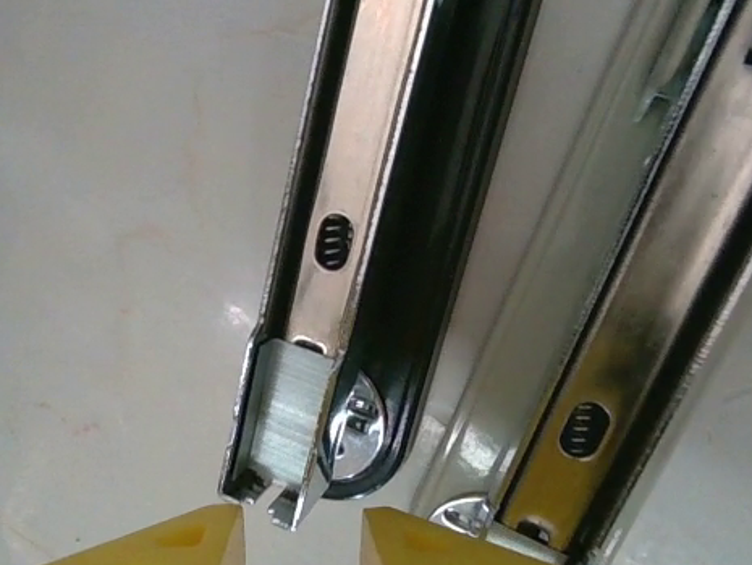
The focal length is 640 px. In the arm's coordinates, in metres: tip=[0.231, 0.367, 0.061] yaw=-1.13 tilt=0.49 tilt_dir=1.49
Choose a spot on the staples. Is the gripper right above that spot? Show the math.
Staples: at (278, 405)
Spot straight below the gripper: (385, 433)
Offset right in the picture ≈ -0.010 m
Offset up in the picture ≈ 0.014 m
Picture right, in the arm's axes = (cos(yaw), sin(yaw)) = (cos(-1.13), sin(-1.13)) = (0.427, -0.904)
Picture up, in the arm's axes = (-sin(yaw), cos(yaw)) = (0.904, 0.427)
Move = offset right × picture right + offset up × picture up = -0.010 × (0.427, -0.904) + 0.014 × (0.904, 0.427) = (0.008, 0.015) m
Target = tip + move = (0.231, 0.367) + (0.008, 0.015) = (0.239, 0.382) m
Distance to move = √(0.008² + 0.015²) = 0.017 m
Lined up (within 0.02 m)? 0.017 < 0.02, so yes
